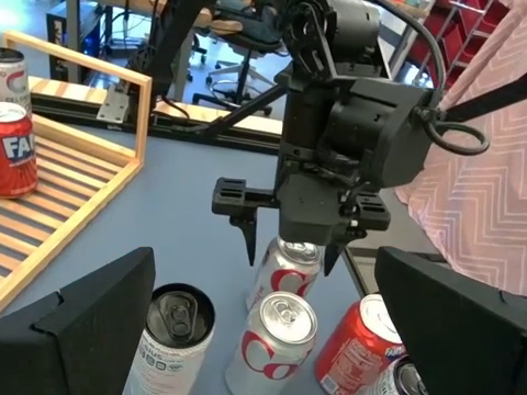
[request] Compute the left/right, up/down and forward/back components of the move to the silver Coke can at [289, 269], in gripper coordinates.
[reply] right by 0.049 meters, down by 0.145 meters and forward by 0.237 meters
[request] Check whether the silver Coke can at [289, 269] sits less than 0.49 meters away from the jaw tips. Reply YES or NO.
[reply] YES
